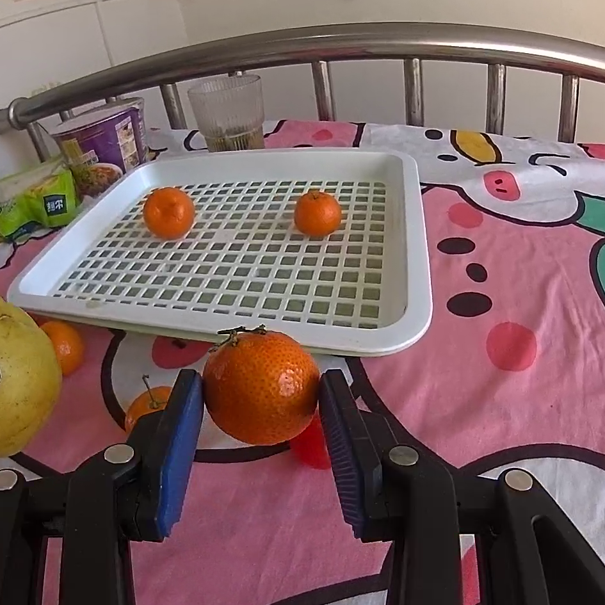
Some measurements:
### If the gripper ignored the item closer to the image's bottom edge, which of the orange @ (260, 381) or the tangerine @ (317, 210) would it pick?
The tangerine

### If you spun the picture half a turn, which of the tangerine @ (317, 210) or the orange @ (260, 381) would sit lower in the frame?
The tangerine

